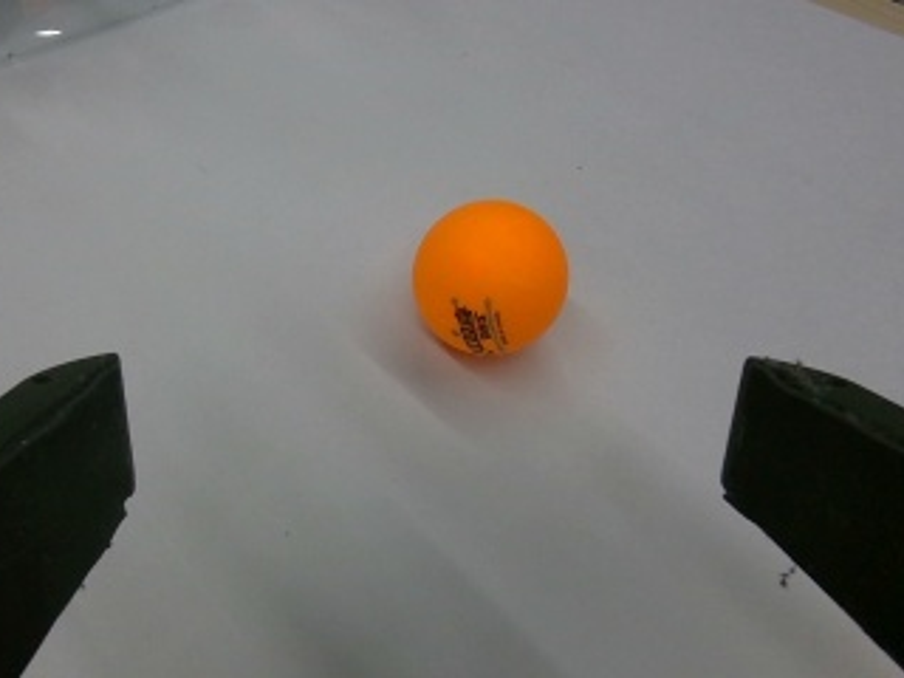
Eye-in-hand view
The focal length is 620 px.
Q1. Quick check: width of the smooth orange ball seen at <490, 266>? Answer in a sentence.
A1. I'd say 3.7 cm.

